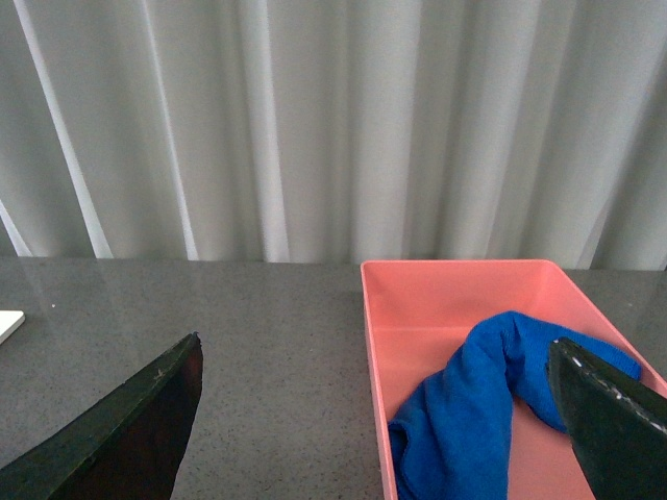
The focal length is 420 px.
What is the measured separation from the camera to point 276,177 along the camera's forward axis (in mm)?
633

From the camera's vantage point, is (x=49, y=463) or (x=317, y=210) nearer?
(x=49, y=463)

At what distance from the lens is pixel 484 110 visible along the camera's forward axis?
0.577m

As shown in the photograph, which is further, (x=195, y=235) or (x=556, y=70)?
(x=195, y=235)

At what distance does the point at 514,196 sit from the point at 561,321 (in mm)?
240

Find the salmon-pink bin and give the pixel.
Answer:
[449, 286]

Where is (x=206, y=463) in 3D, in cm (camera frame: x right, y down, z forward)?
(-11.9, 19.5, 38.6)

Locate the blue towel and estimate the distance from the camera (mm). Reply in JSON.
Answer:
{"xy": [475, 411], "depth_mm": 352}

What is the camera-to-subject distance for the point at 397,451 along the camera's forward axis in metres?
0.366

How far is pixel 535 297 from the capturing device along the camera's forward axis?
0.541 metres

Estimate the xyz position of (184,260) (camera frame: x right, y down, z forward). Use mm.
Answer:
(-262, 10, 730)

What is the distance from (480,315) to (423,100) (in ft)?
1.006

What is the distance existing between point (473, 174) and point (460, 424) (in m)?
0.396

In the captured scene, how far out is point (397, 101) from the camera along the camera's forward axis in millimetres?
568

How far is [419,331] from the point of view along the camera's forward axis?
1.799ft

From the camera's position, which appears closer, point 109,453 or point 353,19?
point 109,453

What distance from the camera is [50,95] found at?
1.886 feet

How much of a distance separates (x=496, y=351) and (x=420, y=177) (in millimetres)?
325

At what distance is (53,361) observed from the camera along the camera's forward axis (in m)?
0.507
